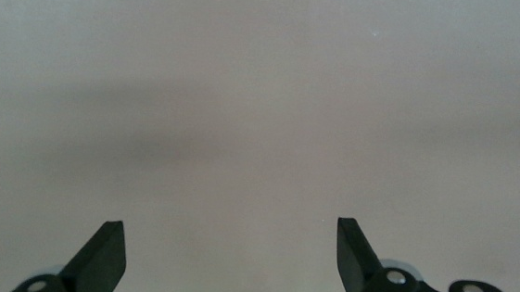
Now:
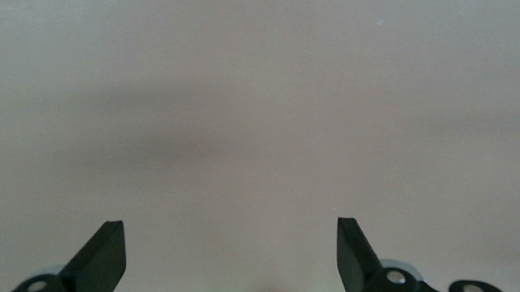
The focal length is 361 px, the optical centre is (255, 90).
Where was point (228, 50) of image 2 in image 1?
[220, 56]
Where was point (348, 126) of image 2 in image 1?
[340, 137]
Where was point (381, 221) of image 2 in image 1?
[370, 234]
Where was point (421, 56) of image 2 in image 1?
[415, 68]
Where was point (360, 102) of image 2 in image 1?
[352, 113]
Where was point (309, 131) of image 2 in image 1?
[300, 141]
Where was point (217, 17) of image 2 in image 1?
[210, 21]
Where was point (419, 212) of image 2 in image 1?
[408, 226]
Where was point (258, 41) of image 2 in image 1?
[251, 48]
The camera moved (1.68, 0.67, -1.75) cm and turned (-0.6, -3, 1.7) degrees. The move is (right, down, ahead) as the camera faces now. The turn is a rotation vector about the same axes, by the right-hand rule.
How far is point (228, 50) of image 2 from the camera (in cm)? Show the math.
Match in image 1: (220, 56)
Lens distortion: small
Corrected for the turn = (220, 56) rotated by (0.6, 3, -1.7) degrees = (238, 53)
Parallax in x = 238 − 228 = 10 px
Pixels from centre = 238 − 255 = -17 px
Depth = (focal length × move right − pixels from centre × move ahead) ÷ parallax = (361 × 1.68 − (-17) × (-1.75)) ÷ 10 = (606.48 − 29.75) ÷ 10 = 576.73 ÷ 10 = 57.7 cm
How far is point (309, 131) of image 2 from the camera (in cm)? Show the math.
Match in image 1: (300, 141)
Lens distortion: small
Corrected for the turn = (300, 141) rotated by (0.6, 3, -1.7) degrees = (321, 136)
Parallax in x = 321 − 309 = 12 px
Pixels from centre = 321 − 255 = 66 px
Depth = (focal length × move right − pixels from centre × move ahead) ÷ parallax = (361 × 1.68 − 66 × (-1.75)) ÷ 12 = (606.48 − (-115.5)) ÷ 12 = 721.98 ÷ 12 = 60.2 cm
